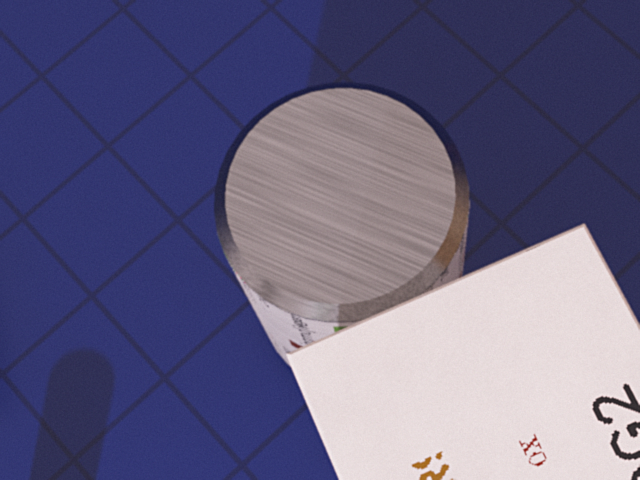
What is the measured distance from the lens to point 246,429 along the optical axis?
1.376ft

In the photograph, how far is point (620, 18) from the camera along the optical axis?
46.0 centimetres

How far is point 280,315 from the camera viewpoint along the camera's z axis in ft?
1.09

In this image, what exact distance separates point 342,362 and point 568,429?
0.160 feet

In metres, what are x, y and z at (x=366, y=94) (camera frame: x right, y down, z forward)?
(0.014, -0.043, 0.337)

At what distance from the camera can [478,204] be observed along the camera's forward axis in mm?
440

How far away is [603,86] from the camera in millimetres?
451

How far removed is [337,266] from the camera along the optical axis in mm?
321

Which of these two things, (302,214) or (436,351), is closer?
(436,351)

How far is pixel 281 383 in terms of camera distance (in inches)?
16.69

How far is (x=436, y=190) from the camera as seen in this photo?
1.068ft

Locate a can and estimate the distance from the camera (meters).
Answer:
(340, 209), 0.326 meters

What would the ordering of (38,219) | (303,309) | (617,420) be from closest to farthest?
(617,420), (303,309), (38,219)

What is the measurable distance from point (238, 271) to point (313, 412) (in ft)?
0.30

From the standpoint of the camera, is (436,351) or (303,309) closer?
(436,351)

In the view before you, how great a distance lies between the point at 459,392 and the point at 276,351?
0.19 meters

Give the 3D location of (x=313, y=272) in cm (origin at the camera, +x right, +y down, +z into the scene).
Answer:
(-0.2, 0.9, 32.1)

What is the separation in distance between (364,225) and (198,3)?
19.2 centimetres
